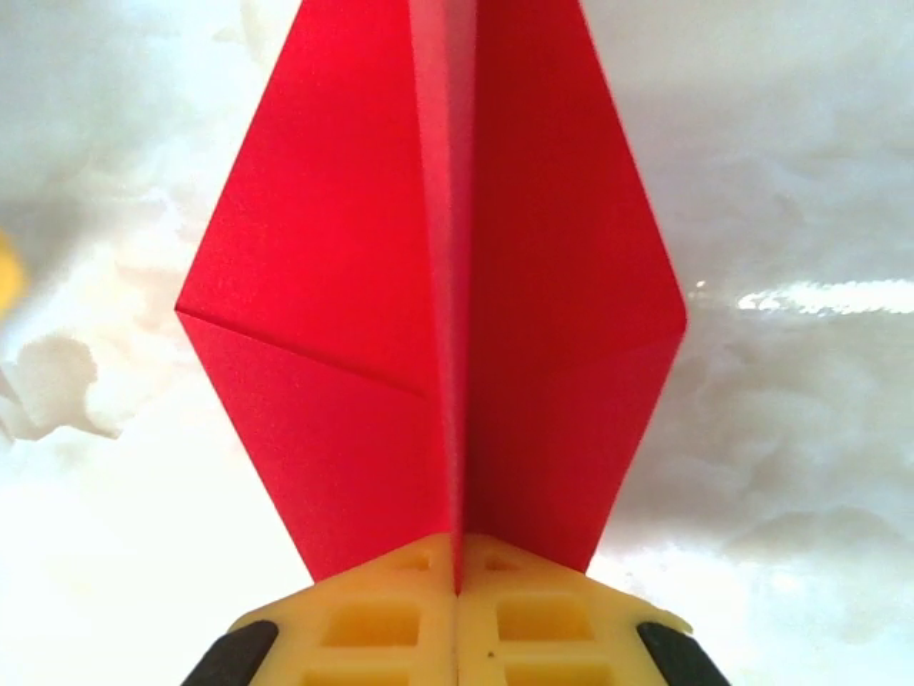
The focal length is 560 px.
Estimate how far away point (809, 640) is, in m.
0.10
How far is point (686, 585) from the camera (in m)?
0.11
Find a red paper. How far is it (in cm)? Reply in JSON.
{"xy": [433, 313], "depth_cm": 9.6}
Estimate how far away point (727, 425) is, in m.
0.10
